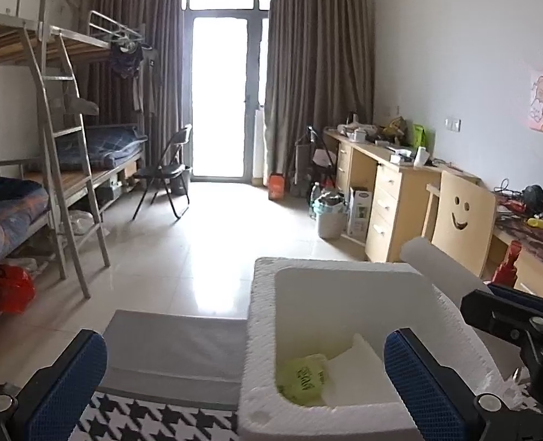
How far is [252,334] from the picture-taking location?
198mm

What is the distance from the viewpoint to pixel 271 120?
3.430m

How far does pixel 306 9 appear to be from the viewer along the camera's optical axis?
3039 mm

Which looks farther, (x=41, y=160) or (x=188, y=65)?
(x=188, y=65)

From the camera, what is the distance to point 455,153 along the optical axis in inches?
77.53

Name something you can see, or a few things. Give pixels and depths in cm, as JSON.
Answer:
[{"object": "grey mat", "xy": [176, 336], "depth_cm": 40.5}, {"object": "green packet", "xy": [304, 379], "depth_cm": 25.4}]

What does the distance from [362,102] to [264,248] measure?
210.1cm

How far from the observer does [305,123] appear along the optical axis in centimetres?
345.1

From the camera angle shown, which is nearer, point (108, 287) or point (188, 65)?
point (108, 287)

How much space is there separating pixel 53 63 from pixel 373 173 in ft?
9.532

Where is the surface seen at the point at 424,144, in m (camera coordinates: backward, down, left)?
(-2.375, -0.592, -1.189)

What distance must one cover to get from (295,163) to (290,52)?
1195mm

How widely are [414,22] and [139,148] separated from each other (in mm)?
2813

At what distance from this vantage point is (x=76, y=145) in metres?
2.575

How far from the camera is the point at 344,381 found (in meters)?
0.243

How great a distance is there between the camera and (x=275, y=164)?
3.550 m

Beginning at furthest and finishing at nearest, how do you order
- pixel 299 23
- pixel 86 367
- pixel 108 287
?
pixel 299 23 → pixel 108 287 → pixel 86 367

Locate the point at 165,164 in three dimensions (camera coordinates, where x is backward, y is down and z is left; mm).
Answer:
(-3076, -546, 1005)
